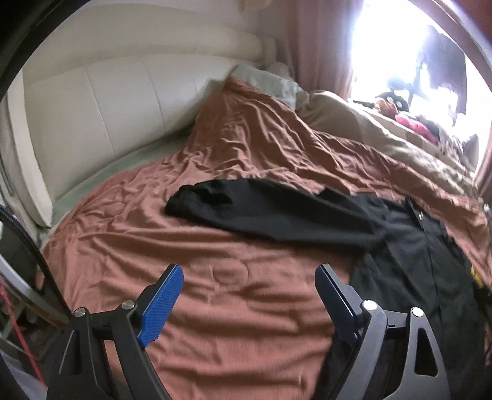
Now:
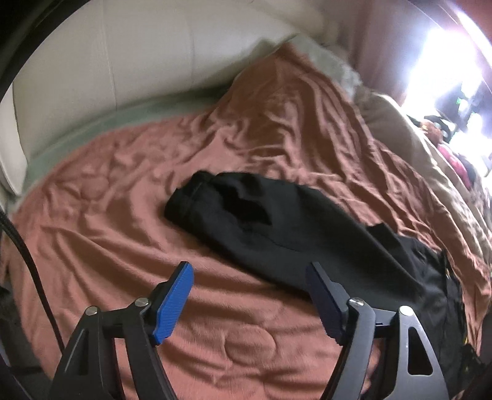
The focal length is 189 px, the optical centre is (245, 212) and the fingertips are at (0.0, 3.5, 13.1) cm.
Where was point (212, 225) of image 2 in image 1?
[195, 210]
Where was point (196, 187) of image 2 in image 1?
[182, 193]
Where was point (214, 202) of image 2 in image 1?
[194, 199]
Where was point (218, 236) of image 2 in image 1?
[200, 215]
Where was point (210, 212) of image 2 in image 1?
[193, 204]
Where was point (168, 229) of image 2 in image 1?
[169, 218]
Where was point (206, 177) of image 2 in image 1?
[187, 187]
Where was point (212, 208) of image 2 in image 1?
[193, 202]
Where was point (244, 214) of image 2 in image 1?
[214, 202]
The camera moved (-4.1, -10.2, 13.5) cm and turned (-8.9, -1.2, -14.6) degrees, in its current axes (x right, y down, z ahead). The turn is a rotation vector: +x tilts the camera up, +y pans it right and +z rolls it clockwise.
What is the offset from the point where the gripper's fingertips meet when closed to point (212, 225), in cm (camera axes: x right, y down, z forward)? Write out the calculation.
Match in image 1: (195, 210)
Lens distortion: small
Corrected for the turn = (195, 210) rotated by (8.9, 1.2, 14.6) degrees = (204, 168)
Parallax in y = 168 - 225 = -57 px
Pixels from centre = 168 - 212 = -44 px
Depth = (focal length * move down - pixels from centre * move ahead) / parallax = (189 * (-10.2) - (-44) * 13.5) / (-57) = (-1927.8 - (-594)) / (-57) = -1333.8 / (-57) = 23.4 cm
Right of the camera ~ -4.3 cm
Down from the camera ~ 1.6 cm
Offset = (right, down, depth) - fingertips = (-4.3, 1.6, 23.4) - (0.0, 3.5, 13.1) = (-4.3, -1.9, 10.3) cm
Is that point where the fingertips would close? no
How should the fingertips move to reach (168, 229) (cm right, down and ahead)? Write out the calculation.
Match in image 1: (169, 218)
Lens distortion: small
Corrected for the turn = (169, 218) rotated by (8.9, 1.2, 14.6) degrees = (177, 170)
Parallax in y = 170 - 229 = -59 px
Pixels from centre = 170 - 212 = -42 px
Depth = (focal length * move down - pixels from centre * move ahead) / parallax = (189 * (-10.2) - (-42) * 13.5) / (-59) = (-1927.8 - (-567)) / (-59) = -1360.8 / (-59) = 23.1 cm
Right of the camera ~ -10.1 cm
Down from the camera ~ 2.2 cm
Offset = (right, down, depth) - fingertips = (-10.1, 2.2, 23.1) - (0.0, 3.5, 13.1) = (-10.1, -1.3, 10.0) cm
Is that point where the fingertips would close? no
